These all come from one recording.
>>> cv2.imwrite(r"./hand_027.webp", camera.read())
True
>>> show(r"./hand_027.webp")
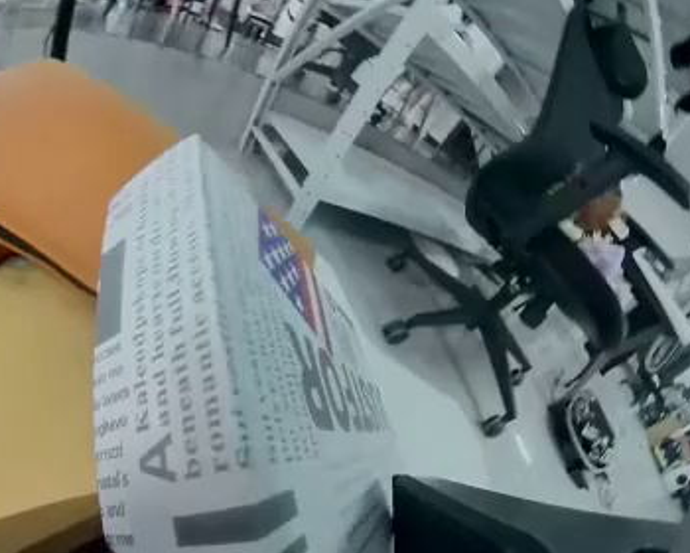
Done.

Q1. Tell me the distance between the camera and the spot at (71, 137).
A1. 14.4 cm

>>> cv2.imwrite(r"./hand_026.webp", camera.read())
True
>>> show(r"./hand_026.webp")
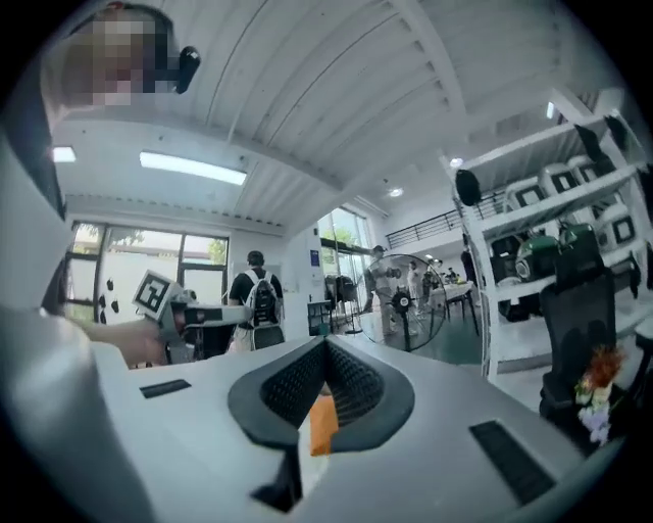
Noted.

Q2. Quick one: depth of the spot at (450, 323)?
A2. 231.5 cm

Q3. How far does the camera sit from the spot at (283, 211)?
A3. 304.8 cm

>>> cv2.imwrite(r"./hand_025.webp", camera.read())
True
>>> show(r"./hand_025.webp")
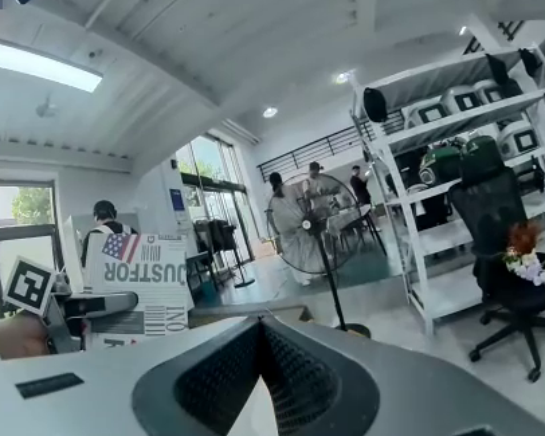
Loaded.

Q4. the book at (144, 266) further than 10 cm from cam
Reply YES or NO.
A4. YES

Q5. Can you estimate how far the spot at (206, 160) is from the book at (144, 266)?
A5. 593.7 cm

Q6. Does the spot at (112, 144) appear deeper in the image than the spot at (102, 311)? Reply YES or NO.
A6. YES

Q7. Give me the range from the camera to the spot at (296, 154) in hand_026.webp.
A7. 175.4 cm

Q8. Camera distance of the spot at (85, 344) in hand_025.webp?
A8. 19.9 cm

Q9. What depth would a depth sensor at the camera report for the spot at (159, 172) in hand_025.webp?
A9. 358.5 cm

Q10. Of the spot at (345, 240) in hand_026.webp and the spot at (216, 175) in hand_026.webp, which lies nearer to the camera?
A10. the spot at (216, 175) in hand_026.webp

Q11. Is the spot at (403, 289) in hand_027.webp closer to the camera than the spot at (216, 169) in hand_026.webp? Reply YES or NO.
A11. YES

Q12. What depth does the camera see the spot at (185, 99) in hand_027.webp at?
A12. 96.5 cm

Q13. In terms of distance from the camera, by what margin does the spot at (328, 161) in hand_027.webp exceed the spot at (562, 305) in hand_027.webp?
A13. 12.6 cm

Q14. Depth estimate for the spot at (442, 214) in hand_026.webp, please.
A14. 571.3 cm

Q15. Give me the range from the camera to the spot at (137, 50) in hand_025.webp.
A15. 114.6 cm

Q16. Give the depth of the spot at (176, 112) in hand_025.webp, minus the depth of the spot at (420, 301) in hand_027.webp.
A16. 124.6 cm

